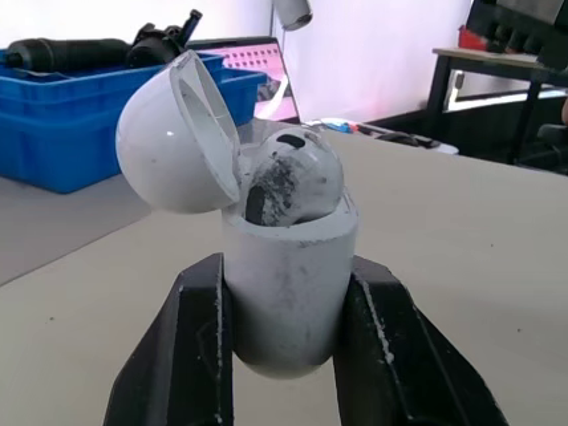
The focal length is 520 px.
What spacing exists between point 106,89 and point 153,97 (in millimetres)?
381

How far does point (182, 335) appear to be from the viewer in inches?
2.69

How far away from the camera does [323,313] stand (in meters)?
0.077

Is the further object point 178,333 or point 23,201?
point 23,201

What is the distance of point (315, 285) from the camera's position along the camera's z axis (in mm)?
74

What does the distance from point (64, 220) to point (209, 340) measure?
31.6 centimetres

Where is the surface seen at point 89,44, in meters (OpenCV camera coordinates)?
(-0.221, -0.192, 0.584)

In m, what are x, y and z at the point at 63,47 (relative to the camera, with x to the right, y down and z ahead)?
(-0.234, -0.176, 0.540)

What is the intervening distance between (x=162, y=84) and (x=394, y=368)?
0.047m

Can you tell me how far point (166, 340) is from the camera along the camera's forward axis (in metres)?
0.069

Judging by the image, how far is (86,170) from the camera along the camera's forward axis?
40.2 centimetres

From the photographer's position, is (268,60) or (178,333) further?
(268,60)

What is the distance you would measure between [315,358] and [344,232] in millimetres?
22

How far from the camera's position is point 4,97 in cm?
38.4

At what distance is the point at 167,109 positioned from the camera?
0.217ft

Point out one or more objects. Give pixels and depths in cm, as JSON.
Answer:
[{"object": "white earbud case", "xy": [285, 279], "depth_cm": 7.3}]

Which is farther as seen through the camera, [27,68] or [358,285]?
[27,68]

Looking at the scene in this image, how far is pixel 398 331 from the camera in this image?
2.80 inches
